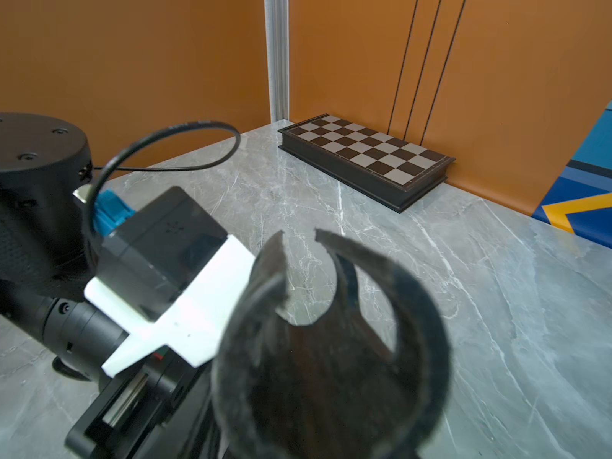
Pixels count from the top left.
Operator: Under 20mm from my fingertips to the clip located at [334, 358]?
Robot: no
